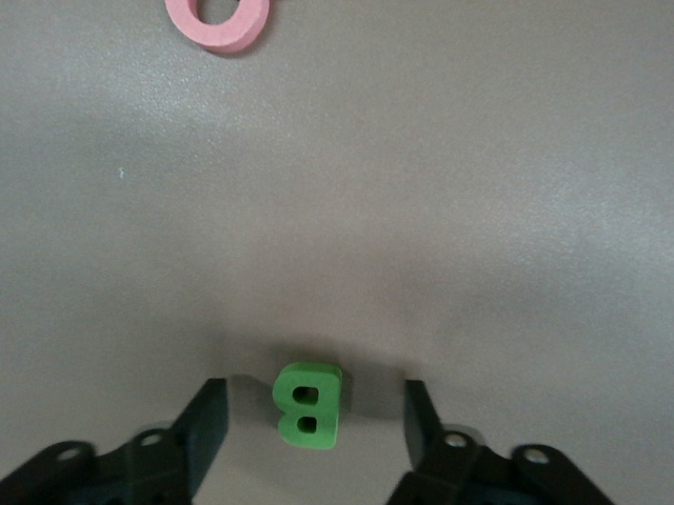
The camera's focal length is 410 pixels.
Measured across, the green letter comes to 0.023m.
